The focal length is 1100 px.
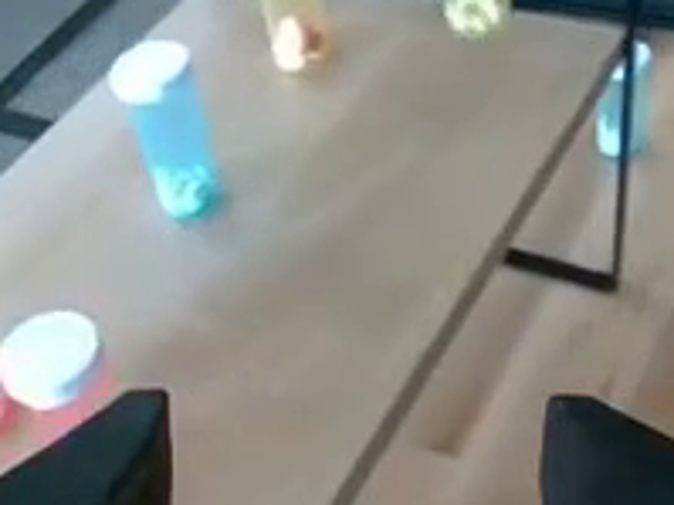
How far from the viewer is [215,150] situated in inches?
16.48

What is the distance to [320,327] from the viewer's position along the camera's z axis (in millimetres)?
348

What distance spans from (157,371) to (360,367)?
65 mm

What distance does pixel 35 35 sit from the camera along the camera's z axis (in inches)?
97.26

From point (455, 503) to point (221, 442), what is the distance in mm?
173

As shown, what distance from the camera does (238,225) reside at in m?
0.387

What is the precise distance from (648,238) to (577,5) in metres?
0.203

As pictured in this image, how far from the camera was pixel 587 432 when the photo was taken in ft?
0.319

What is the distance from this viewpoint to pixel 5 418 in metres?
0.339

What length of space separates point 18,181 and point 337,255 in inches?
5.56

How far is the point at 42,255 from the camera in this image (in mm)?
394

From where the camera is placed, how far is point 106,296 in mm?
372

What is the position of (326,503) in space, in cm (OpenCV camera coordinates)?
(-0.3, 6.9, 30.1)

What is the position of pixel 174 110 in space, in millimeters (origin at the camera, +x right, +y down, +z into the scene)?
(-55, -47, 364)

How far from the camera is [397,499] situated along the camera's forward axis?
0.469 meters

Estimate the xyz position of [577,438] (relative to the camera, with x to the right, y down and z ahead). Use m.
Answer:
(0.021, 0.016, 0.098)
